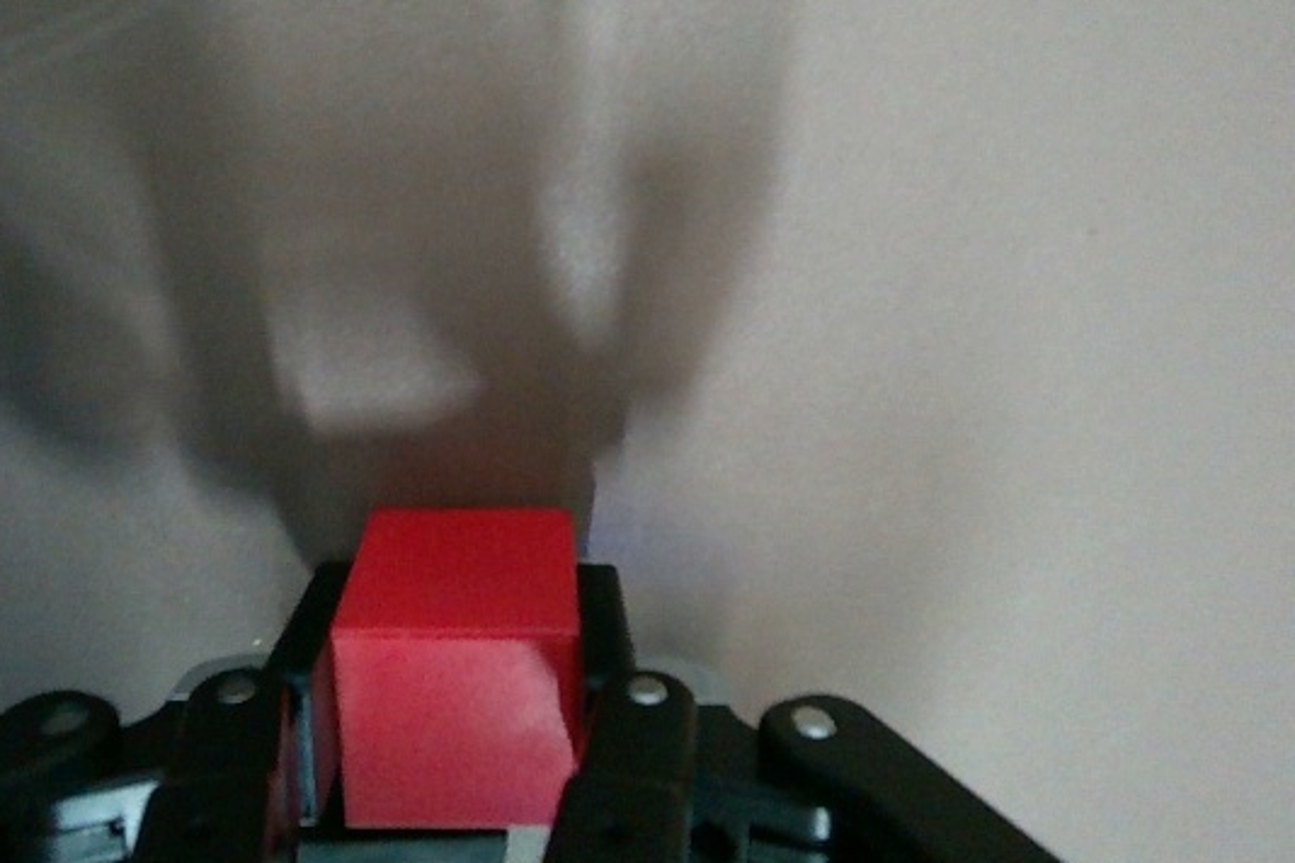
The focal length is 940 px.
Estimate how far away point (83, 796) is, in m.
0.104
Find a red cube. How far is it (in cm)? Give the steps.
Pixel: (457, 619)
Opposite edges: (457, 510), (457, 827)
Span in pixels = 827 - 510 = 317 px
True span ~ 4.7 cm
Distance from the camera = focal length * true span / span in pixels = 940 * 4.7 / 317 = 13.9 cm
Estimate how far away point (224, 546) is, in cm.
16.8
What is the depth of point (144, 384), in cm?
15.3
